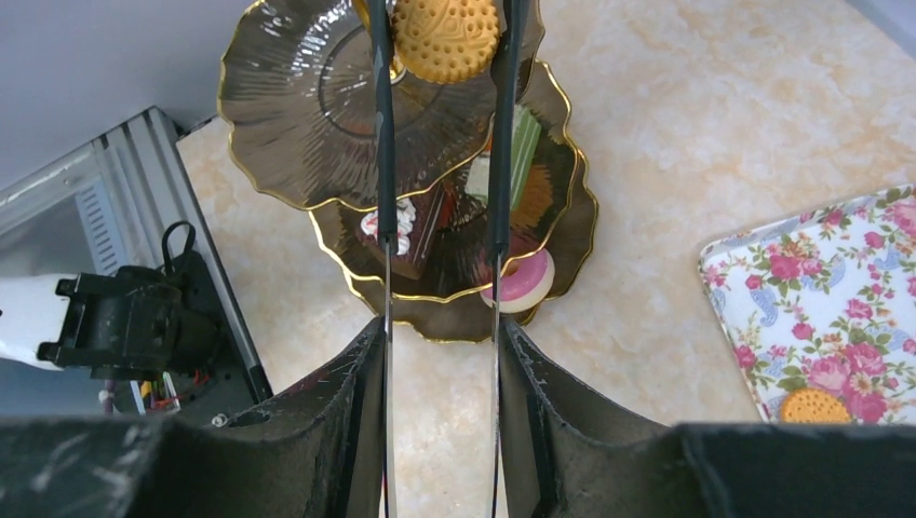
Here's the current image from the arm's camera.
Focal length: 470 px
**Question:** With x growing to the right, is centre_x minus the rose-patterned tray seen at (809, 280)'s x greater than zero?
Options: yes | no
**Answer:** no

**Question:** If the camera were level and pointing due south, would the gold-rimmed scalloped plate seen at (297, 92) be toward the east or west?
Options: east | west
**Answer:** east

**Question:** Which way does the gold-rimmed scalloped plate seen at (297, 92) travel if it's shoved inward, toward the photo's middle, right or left?
Options: right | left
**Answer:** right

